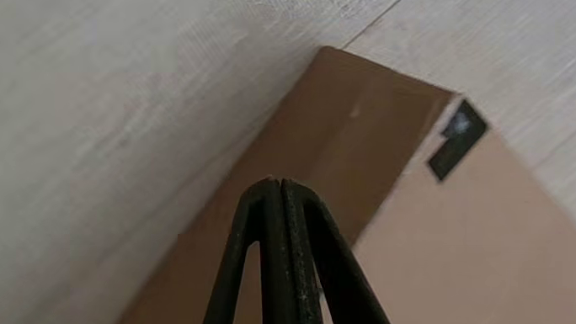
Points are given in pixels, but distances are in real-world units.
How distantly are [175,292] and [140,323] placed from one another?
3.7 centimetres

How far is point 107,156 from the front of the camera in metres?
0.336

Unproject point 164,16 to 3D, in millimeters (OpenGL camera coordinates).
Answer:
(-74, 86, -328)

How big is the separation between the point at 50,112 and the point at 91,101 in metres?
0.025

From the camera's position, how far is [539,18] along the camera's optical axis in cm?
41.4

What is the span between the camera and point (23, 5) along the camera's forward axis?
0.301 meters

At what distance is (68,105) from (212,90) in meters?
0.088

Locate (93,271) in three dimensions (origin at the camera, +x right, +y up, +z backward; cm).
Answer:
(-13.3, -7.4, -35.4)

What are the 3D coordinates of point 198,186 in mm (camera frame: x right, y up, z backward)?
(-62, -17, -366)

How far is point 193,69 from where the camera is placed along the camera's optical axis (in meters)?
0.341

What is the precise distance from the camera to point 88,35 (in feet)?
1.040

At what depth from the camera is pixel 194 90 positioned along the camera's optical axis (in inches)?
13.59

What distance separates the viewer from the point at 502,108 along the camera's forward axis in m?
0.428

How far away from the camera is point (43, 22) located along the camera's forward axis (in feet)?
1.007

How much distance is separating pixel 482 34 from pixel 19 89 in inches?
11.89

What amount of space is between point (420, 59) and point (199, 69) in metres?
0.150

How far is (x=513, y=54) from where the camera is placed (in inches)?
16.30

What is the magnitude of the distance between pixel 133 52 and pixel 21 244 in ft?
0.460
